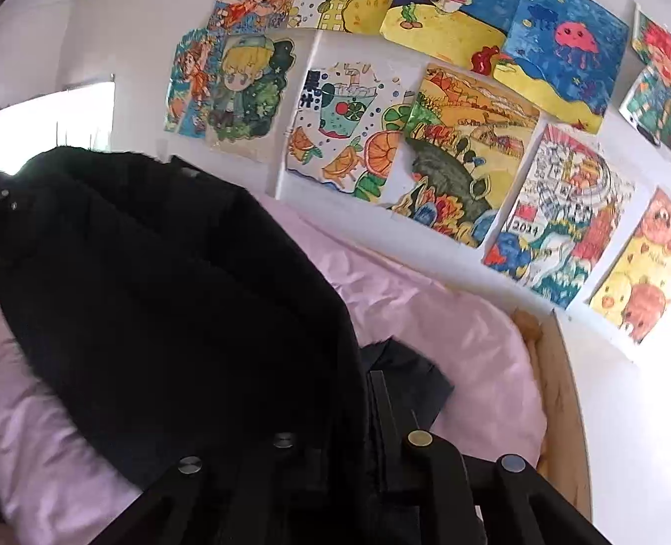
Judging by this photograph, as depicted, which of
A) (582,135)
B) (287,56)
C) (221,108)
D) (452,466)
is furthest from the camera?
(221,108)

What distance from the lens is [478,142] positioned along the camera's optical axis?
0.555 meters

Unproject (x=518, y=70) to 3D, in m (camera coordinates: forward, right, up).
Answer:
(0.445, 0.366, 0.434)

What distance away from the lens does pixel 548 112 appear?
1.492ft

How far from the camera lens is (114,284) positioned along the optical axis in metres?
0.149

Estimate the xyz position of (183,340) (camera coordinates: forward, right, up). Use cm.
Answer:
(14.3, -8.0, -3.4)

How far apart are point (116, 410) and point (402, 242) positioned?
0.675 m

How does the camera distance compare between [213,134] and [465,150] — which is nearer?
[465,150]

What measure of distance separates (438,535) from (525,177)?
68.3 cm

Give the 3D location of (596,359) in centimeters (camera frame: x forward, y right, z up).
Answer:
(45.0, 55.6, -16.9)

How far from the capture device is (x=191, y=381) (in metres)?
0.135

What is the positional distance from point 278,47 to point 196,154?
41.8cm

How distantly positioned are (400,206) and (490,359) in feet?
1.324

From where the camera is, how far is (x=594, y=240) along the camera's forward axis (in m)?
0.507

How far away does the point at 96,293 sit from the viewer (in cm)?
14.3

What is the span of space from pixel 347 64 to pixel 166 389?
0.719 meters

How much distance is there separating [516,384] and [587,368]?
0.219 m

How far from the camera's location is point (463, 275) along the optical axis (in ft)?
2.234

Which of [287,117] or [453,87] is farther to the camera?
[287,117]

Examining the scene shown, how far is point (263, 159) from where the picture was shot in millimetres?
765

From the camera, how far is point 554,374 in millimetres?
449

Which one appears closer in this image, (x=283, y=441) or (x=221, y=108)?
(x=283, y=441)

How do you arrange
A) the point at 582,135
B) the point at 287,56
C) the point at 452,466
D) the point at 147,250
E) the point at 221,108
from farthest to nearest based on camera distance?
the point at 221,108, the point at 287,56, the point at 582,135, the point at 147,250, the point at 452,466
